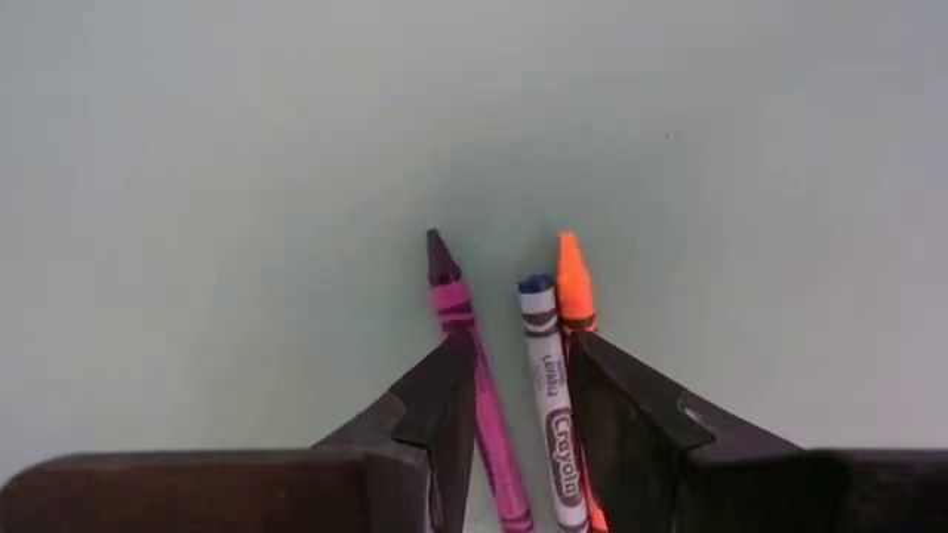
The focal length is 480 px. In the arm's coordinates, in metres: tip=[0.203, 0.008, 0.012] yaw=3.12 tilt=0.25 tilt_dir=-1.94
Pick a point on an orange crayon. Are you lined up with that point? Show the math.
Orange crayon: at (573, 283)
Where the gripper would land: (501, 320)
Gap right in the image: about 0.020 m
Gap up in the image: about 0.012 m
Image right, in the arm's axes = (cos(yaw), sin(yaw)) = (cos(3.12), sin(3.12)) = (-1.000, 0.022)
Image up, in the arm's axes = (-sin(yaw), cos(yaw)) = (-0.022, -1.000)
Move = gap right * image right + gap up * image up = 0.020 * (-1.000, 0.022) + 0.012 * (-0.022, -1.000) = (-0.020, -0.012) m
Target = tip + move = (0.203, 0.008) + (-0.020, -0.012) = (0.183, -0.004) m
Length of the move = sqrt((-0.020)^2 + (-0.012)^2) = 0.023 m
Lined up (within 0.02 m)? 0.023 >= 0.02, so no
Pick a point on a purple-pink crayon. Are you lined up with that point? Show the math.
Purple-pink crayon: at (449, 290)
Where the gripper would land: (501, 320)
Gap right in the image: about -0.015 m
Gap up in the image: about 0.011 m
Image right, in the arm's axes = (cos(yaw), sin(yaw)) = (cos(3.12), sin(3.12)) = (-1.000, 0.022)
Image up, in the arm's axes = (-sin(yaw), cos(yaw)) = (-0.022, -1.000)
Move = gap right * image right + gap up * image up = -0.015 * (-1.000, 0.022) + 0.011 * (-0.022, -1.000) = (0.015, -0.011) m
Target = tip + move = (0.203, 0.008) + (0.015, -0.011) = (0.218, -0.003) m
Length of the move = sqrt(0.015^2 + (-0.011)^2) = 0.019 m
Lined up (within 0.02 m)? 0.019 < 0.02, so yes
